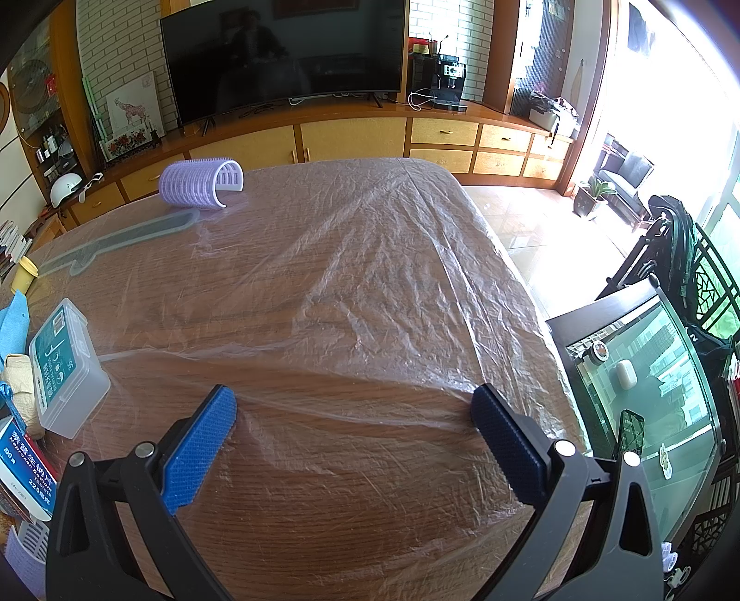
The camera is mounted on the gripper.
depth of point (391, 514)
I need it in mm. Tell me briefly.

Looking through the camera, point (391, 514) is about 85 millimetres away.

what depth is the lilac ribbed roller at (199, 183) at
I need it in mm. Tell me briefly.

Looking through the camera, the lilac ribbed roller at (199, 183) is about 181 millimetres away.

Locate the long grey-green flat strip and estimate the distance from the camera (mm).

(124, 238), 184 millimetres

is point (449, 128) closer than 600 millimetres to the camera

no

